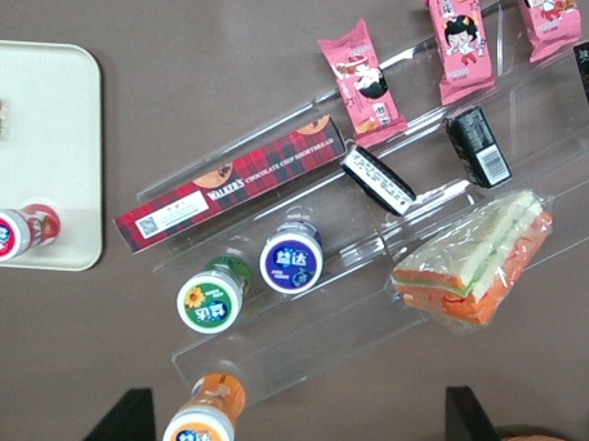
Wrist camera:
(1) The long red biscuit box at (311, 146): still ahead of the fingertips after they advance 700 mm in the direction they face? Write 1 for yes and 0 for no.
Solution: 0
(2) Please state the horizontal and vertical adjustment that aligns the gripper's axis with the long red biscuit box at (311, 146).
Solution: 16 mm left and 83 mm up
